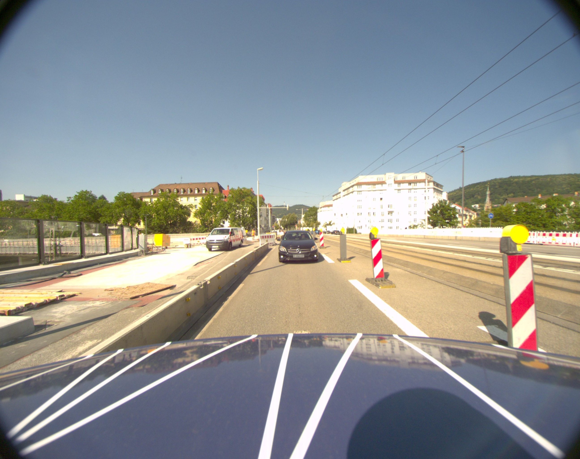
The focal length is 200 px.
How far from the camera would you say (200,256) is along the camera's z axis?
46.0 ft

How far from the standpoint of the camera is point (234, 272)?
20.8ft

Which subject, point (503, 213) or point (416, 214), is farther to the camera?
point (416, 214)

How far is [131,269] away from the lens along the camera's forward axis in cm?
931

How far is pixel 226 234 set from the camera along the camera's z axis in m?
19.2

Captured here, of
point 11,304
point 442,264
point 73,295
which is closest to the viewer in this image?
point 11,304

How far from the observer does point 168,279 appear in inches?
301

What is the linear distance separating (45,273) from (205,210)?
64.5m

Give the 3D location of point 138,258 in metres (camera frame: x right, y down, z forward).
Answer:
(-10.01, 1.73, 13.33)

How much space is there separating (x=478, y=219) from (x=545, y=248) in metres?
57.2

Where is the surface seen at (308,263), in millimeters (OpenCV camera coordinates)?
(772, 1467, 9310)

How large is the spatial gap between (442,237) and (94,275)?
33449 millimetres

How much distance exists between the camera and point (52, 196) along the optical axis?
76.2m

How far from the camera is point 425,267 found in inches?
282

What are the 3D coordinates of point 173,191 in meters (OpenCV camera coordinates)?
(-42.50, -14.51, 73.57)

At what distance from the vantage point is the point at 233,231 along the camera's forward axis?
1806 cm

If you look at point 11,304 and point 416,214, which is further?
point 416,214

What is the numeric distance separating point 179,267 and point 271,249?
7695mm

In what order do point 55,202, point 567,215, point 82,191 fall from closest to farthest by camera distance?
point 567,215 < point 82,191 < point 55,202

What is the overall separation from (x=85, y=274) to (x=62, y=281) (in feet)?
4.28

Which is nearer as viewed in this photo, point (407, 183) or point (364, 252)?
point (364, 252)

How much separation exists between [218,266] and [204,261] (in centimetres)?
286

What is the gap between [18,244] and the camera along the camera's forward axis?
1366 inches
